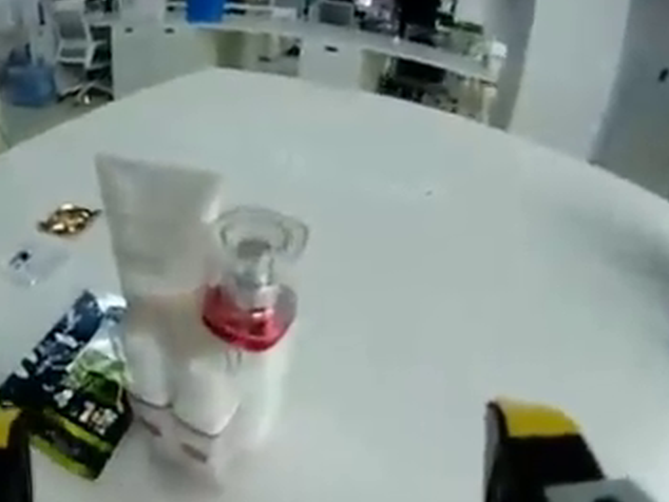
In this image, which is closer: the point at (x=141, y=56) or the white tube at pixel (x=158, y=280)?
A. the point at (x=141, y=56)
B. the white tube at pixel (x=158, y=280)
B
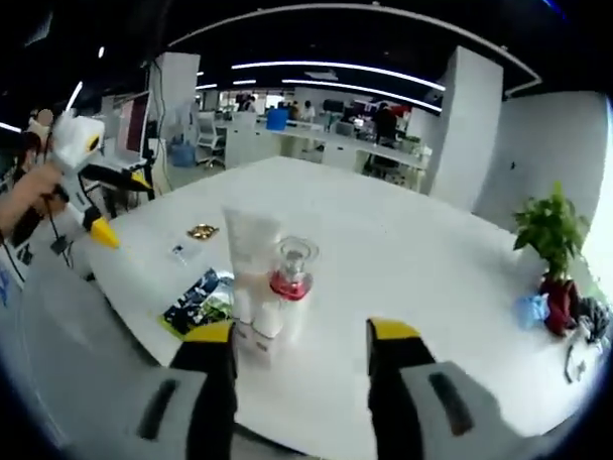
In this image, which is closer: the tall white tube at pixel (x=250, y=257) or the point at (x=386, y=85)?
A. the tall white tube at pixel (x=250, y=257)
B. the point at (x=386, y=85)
A
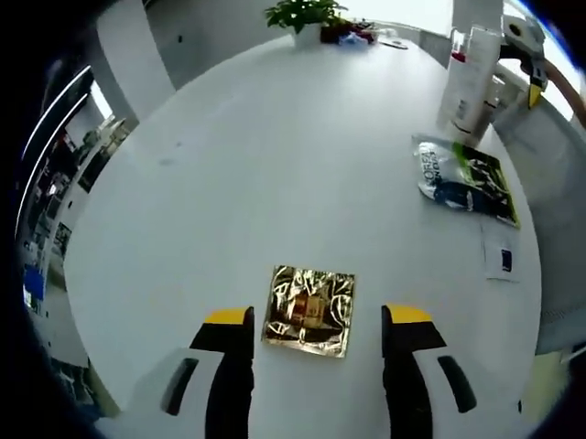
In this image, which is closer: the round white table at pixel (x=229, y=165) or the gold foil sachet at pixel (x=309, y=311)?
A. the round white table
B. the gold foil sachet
B
